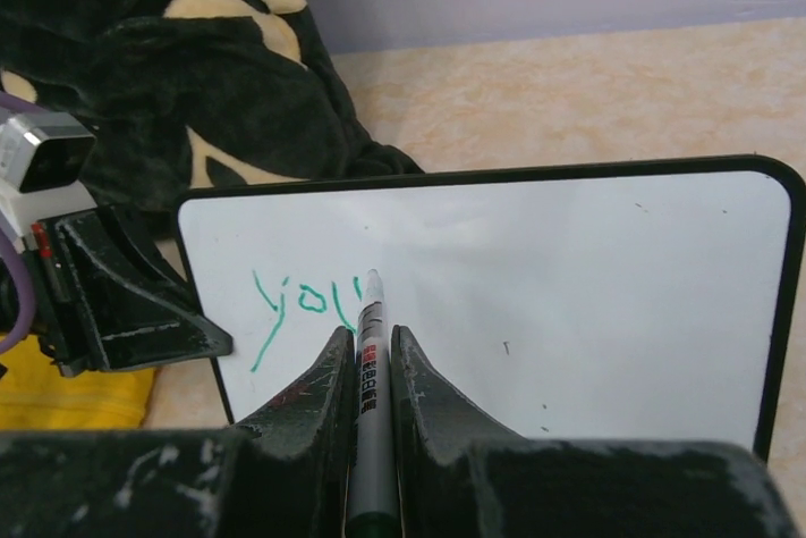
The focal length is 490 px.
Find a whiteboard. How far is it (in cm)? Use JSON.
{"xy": [588, 282], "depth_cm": 21.6}
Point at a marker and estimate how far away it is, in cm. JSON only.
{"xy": [374, 501], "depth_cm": 7.6}
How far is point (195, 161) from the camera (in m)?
0.438
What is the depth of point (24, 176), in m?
0.276
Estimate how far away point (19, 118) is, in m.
0.274
